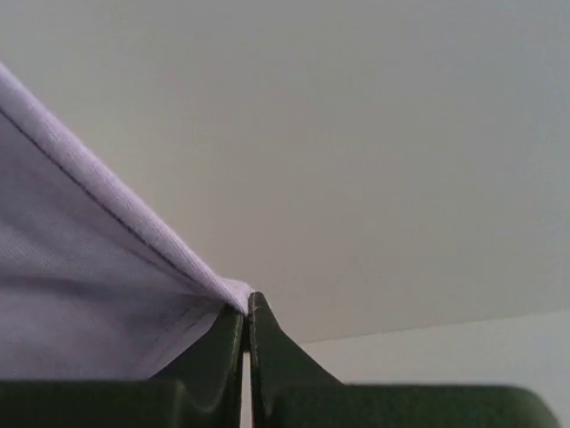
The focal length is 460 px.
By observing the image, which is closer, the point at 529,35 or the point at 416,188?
the point at 529,35

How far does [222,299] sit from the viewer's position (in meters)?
0.134

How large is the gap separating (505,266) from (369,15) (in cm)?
30.2

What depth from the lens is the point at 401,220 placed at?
1.662ft

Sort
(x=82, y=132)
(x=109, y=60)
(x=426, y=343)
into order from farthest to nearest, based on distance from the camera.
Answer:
(x=426, y=343) → (x=82, y=132) → (x=109, y=60)

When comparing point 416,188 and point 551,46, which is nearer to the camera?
point 551,46

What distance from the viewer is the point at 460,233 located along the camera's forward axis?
19.77 inches

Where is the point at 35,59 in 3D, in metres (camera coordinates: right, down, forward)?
(-0.263, -0.163, 0.477)

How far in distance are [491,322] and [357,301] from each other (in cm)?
15.6

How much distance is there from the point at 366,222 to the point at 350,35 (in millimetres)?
198

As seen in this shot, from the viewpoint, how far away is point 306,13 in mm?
406

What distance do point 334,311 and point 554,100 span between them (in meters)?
0.338

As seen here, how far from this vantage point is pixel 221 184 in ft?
1.722

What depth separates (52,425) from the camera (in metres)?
0.030

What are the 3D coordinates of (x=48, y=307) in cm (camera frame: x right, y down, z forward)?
(-8.7, 3.4, 16.2)

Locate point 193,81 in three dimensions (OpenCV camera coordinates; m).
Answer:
(-0.092, -0.131, 0.461)

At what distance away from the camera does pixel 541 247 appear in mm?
494

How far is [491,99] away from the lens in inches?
16.53

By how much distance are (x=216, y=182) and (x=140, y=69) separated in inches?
5.64

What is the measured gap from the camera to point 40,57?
18.71 inches

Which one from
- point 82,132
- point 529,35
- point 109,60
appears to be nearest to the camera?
point 529,35

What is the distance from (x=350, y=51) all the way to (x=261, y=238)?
23.9cm

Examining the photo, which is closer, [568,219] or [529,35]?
[529,35]
